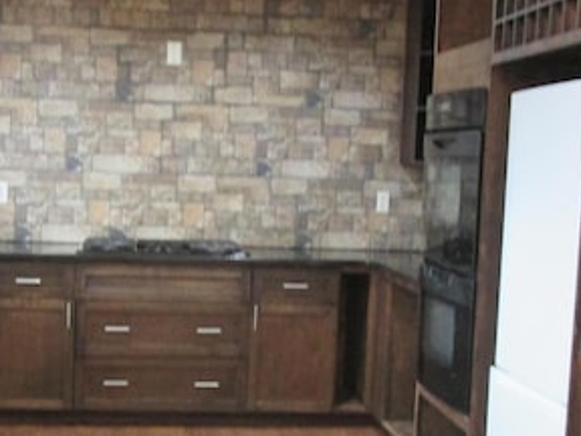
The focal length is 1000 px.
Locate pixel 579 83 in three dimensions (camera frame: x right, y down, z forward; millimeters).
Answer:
(834, -383, 3030)

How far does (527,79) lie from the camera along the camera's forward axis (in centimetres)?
373

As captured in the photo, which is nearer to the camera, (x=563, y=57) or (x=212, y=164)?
(x=563, y=57)

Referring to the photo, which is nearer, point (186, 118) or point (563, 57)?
point (563, 57)

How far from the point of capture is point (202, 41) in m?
5.59

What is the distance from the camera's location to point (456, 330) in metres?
3.93

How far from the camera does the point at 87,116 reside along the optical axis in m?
5.52

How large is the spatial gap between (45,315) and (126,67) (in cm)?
148

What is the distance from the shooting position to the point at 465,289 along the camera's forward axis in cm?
383

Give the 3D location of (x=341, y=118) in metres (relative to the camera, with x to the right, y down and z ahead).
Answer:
(0.28, -0.56, 5.75)

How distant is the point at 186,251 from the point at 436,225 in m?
1.51

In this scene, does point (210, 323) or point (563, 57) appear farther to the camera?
point (210, 323)

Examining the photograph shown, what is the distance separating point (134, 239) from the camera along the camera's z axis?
5.53 meters

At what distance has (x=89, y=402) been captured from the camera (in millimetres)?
4982

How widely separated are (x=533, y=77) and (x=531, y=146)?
0.49 m

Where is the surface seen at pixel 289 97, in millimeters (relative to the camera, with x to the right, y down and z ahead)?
(-12, -667, 5695)

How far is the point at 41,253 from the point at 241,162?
1297 millimetres

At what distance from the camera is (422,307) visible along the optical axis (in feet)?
14.3

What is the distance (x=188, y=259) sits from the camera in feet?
16.4

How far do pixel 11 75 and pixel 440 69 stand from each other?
243 cm

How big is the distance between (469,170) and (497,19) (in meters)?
0.54
